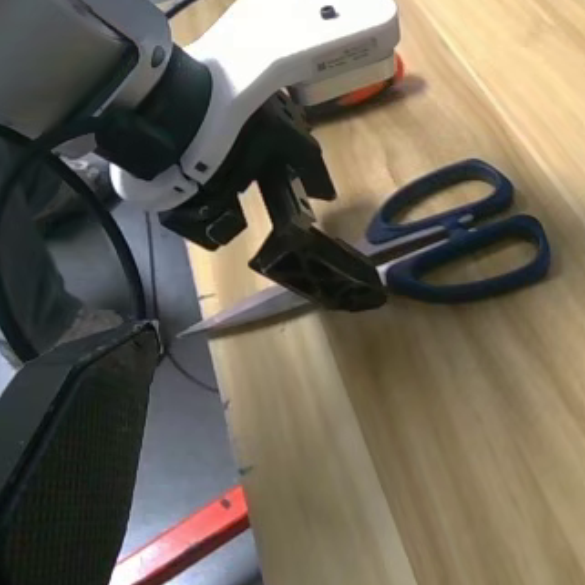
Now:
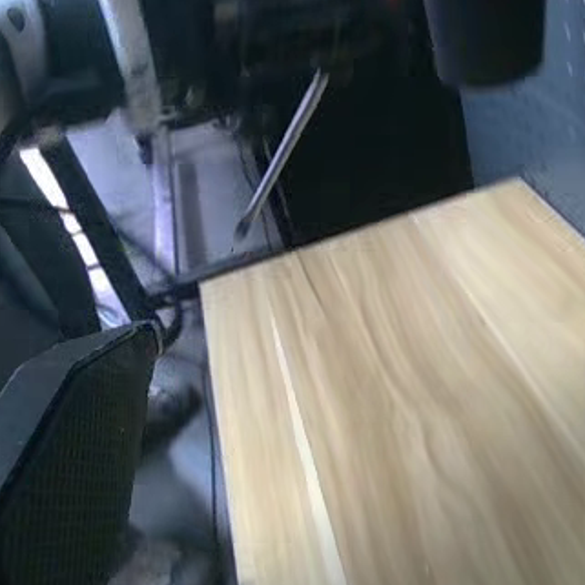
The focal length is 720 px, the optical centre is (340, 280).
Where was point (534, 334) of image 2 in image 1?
[502, 57]
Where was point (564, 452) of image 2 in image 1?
[531, 168]
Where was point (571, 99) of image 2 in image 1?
out of view
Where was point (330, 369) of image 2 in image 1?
hidden
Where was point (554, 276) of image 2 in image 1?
out of view
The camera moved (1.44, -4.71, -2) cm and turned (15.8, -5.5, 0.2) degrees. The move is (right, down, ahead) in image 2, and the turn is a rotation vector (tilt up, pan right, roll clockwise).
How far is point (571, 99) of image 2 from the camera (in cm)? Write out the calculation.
In image 1: out of view, so can't triangulate
Depth ≈ 48.5 cm
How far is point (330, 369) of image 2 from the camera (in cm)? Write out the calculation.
In image 1: hidden, so can't triangulate
Depth ≈ 46.7 cm
